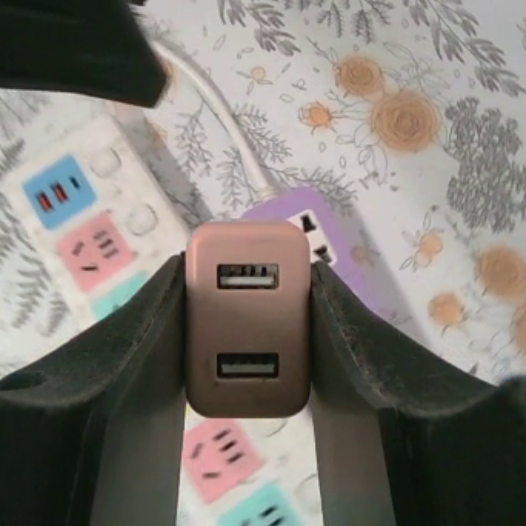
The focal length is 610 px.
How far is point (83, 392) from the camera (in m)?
0.068
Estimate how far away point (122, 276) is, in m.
0.330
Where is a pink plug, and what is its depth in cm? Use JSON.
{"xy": [248, 357], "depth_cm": 12.2}
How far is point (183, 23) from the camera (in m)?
0.409
